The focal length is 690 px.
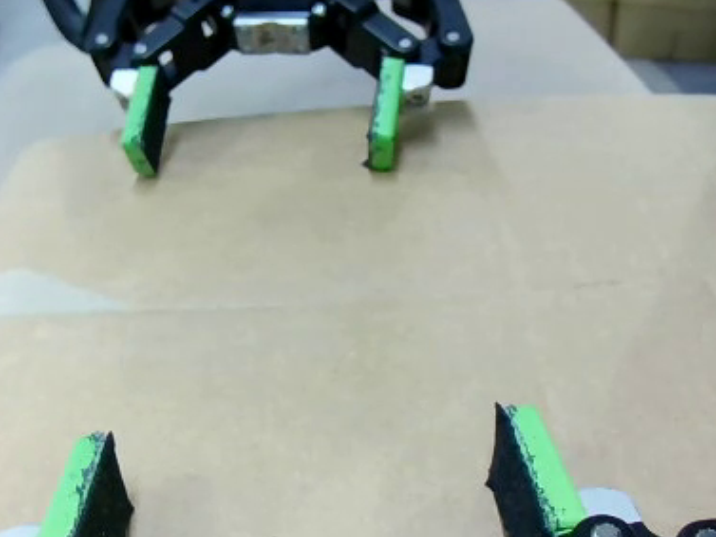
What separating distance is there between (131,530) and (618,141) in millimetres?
222

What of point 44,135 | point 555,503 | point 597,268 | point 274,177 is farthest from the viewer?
point 44,135

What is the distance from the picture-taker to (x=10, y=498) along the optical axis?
0.479ft

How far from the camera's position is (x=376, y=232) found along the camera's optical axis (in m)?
0.22

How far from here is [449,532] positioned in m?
0.14

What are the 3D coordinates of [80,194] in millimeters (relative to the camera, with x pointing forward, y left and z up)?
(251, 106, 29)

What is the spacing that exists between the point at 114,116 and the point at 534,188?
41.5 cm

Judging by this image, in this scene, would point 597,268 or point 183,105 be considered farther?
point 183,105

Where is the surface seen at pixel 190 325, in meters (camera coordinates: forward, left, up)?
(0.192, 0.047, -0.016)

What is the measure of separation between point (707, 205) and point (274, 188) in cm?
15.6

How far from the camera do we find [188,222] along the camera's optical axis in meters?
0.23

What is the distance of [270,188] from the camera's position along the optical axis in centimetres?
24.4

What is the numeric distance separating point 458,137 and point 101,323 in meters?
0.15

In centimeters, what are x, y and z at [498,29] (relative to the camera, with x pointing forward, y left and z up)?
(63.6, -14.0, 23.0)

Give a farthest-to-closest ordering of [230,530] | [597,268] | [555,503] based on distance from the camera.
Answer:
1. [597,268]
2. [230,530]
3. [555,503]

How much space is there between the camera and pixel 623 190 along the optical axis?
0.765 ft

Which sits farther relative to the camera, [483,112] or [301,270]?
[483,112]

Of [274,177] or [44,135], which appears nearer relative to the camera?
[274,177]

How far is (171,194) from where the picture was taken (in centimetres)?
24.5

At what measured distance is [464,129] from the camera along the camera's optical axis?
27.4 centimetres

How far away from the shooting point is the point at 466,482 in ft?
0.49

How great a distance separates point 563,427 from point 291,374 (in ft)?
0.23

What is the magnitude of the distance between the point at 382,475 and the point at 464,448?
0.81 inches
